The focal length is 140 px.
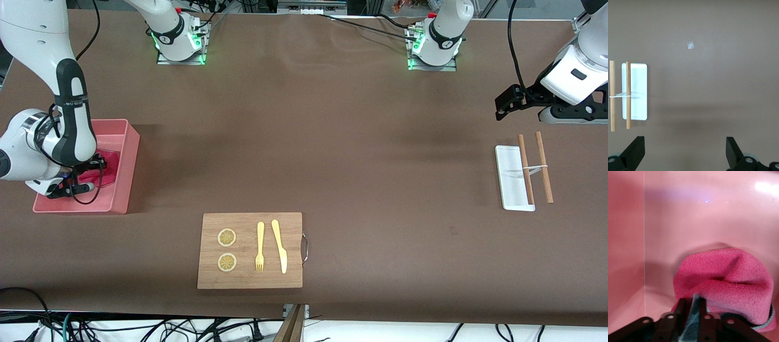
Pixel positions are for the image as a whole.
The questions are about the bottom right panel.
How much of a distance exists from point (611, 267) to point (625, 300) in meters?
0.054

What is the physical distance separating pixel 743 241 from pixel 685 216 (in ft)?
0.253

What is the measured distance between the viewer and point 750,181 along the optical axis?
140mm

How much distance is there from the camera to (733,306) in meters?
0.141

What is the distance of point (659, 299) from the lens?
222 mm

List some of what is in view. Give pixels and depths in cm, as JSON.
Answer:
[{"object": "bin", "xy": [619, 242], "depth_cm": 13.6}, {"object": "cloth", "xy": [727, 281], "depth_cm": 15.6}]

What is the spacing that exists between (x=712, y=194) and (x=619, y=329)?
150 mm

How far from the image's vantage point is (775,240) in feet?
0.536

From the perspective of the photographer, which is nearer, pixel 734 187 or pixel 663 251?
pixel 734 187

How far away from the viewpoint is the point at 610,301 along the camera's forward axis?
141 mm

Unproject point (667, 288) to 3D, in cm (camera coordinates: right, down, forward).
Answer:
(-4.0, 4.9, 21.2)

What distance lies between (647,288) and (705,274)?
0.099 m

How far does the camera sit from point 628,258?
0.156 metres

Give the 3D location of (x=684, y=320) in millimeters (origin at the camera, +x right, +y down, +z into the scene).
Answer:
(-9, 65, 141)

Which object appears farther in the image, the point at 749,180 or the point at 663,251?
the point at 663,251

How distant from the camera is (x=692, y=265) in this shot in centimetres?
17.3

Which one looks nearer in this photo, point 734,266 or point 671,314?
point 671,314

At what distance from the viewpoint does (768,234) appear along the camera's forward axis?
0.161m
